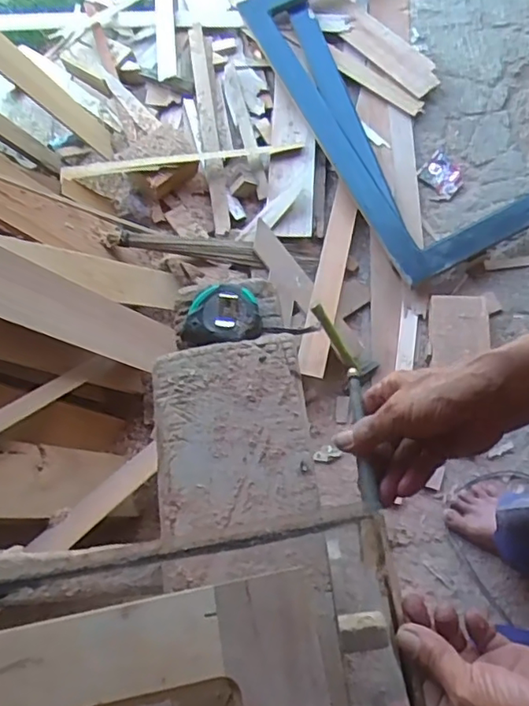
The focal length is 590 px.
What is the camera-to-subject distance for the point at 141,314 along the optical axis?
1154mm

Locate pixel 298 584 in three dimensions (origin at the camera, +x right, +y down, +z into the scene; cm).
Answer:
(2.7, 17.3, 45.2)

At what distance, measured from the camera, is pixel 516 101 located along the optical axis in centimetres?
140.9

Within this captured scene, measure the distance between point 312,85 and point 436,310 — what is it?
62.3 cm

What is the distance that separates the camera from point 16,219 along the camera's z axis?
0.975m

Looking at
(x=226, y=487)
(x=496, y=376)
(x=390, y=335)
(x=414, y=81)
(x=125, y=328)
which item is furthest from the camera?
(x=414, y=81)

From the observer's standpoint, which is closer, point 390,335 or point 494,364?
point 494,364

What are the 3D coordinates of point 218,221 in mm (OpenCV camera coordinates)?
(-103, -304, 1359)

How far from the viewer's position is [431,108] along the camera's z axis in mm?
1380

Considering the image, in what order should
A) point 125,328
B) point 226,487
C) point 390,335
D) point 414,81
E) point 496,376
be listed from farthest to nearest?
point 414,81 → point 390,335 → point 125,328 → point 226,487 → point 496,376

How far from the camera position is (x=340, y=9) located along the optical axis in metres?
1.442

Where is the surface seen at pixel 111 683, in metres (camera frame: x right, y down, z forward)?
(-0.107, 0.234, 0.439)

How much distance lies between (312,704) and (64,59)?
5.125 ft

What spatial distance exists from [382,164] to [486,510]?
80.6cm

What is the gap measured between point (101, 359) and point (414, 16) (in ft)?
3.904

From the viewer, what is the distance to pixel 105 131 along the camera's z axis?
1.402m

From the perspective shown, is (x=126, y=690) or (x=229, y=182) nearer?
(x=126, y=690)

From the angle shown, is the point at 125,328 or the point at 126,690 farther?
the point at 125,328

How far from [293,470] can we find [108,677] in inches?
8.00

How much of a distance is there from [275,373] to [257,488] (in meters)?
0.104

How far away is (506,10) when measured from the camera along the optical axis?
4.759 feet

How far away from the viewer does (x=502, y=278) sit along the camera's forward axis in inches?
49.85

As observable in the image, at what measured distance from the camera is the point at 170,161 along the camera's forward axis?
1330mm
